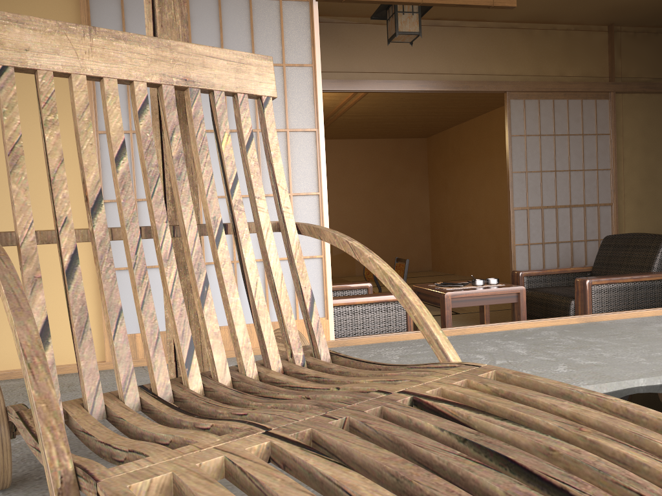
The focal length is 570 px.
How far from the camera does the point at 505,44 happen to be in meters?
4.63

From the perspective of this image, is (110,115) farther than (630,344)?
No

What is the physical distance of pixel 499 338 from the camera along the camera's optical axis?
104 inches

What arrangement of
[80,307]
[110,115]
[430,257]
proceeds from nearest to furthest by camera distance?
[80,307]
[110,115]
[430,257]

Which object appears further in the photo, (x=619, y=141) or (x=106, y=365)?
(x=619, y=141)

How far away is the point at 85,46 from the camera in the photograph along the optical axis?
3.56ft

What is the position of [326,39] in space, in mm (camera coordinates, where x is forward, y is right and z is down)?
(4298, -36, -1654)

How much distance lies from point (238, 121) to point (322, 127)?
4.38 feet

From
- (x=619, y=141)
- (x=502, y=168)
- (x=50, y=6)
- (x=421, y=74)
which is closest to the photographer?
(x=50, y=6)

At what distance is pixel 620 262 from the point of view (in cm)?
406

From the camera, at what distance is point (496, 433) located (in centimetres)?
69

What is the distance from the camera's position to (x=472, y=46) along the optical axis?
15.0ft

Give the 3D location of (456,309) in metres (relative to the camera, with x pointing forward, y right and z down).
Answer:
(6.02, 1.31, 0.52)

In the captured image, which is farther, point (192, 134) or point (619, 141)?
point (619, 141)

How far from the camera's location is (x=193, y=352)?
3.48ft

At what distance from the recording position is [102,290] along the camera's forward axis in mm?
1013

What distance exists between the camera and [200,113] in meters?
1.22

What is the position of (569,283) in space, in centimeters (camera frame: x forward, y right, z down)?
(432, 180, 18)

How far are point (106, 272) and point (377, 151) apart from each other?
9.81 meters

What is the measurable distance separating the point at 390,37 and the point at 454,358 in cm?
306

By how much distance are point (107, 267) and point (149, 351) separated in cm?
17

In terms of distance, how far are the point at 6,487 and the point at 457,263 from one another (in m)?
9.20

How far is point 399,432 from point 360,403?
0.36 feet
